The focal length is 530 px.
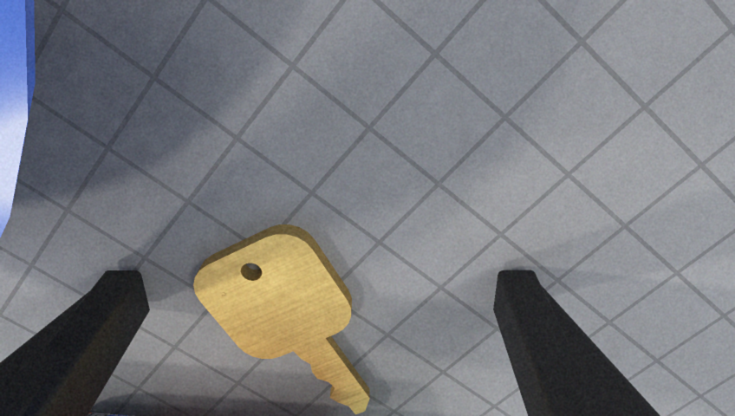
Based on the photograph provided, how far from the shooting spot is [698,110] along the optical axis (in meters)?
0.087

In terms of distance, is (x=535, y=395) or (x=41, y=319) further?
(x=41, y=319)

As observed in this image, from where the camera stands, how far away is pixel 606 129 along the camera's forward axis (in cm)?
8.9

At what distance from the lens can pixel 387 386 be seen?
0.117 meters

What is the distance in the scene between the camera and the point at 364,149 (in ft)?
0.298

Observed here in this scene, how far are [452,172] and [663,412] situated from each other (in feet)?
0.258

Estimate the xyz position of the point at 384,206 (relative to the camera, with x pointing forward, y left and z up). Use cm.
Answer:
(9.6, -0.3, 0.0)

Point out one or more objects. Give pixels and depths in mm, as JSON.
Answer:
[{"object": "key", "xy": [283, 305], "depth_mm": 102}]

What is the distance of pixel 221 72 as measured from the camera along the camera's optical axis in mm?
85

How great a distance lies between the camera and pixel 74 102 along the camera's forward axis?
8.8 centimetres

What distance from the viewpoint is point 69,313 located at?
0.090m

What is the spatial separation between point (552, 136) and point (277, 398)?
8.1 cm

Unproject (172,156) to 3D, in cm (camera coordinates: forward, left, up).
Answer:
(9.2, 3.4, 0.9)

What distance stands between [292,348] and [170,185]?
40mm

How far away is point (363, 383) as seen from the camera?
11.5 centimetres

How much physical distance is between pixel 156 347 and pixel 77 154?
4.4 cm
